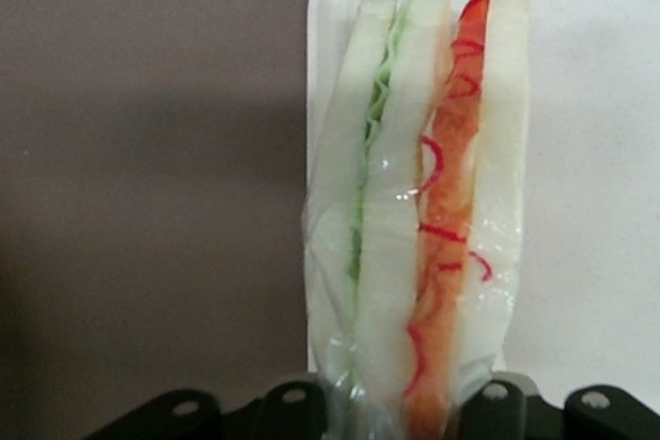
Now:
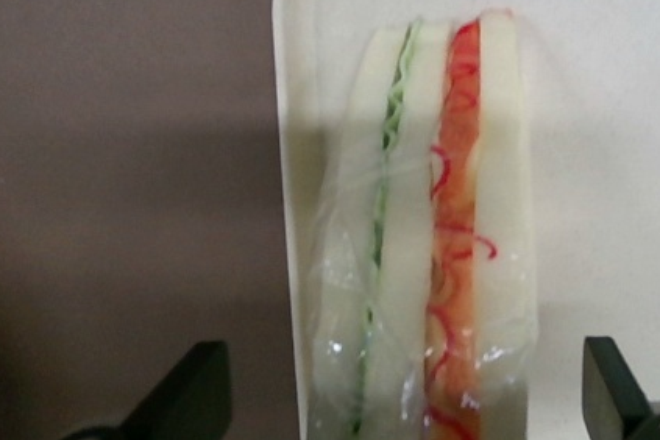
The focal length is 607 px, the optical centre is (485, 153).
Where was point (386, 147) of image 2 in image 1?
moved
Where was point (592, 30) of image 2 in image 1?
[606, 46]
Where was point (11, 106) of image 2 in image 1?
[41, 82]
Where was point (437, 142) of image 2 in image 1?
moved
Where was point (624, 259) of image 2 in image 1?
[621, 260]
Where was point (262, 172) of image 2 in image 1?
[285, 160]
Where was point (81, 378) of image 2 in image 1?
[95, 346]
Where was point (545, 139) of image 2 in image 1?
[556, 145]
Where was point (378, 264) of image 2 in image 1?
moved
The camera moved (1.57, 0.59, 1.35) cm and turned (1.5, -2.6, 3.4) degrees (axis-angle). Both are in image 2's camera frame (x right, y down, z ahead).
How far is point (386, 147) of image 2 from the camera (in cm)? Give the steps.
Same point in image 1: it moved, so can't triangulate
Estimated depth ~ 18.0 cm
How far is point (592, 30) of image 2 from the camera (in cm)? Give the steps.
Same point in image 1: (606, 46)
Lens distortion: small
Corrected for the turn = (606, 46) rotated by (-1.5, 2.6, -3.4) degrees = (628, 54)
Parallax in x = 628 - 592 = 36 px
Pixels from centre = 628 - 485 = 143 px
Depth = (focal length * move right - pixels from centre * move ahead) / parallax = (607 * 1.57 - 143 * 1.35) / 36 = (952.99 - 193.05) / 36 = 759.94 / 36 = 21.1 cm
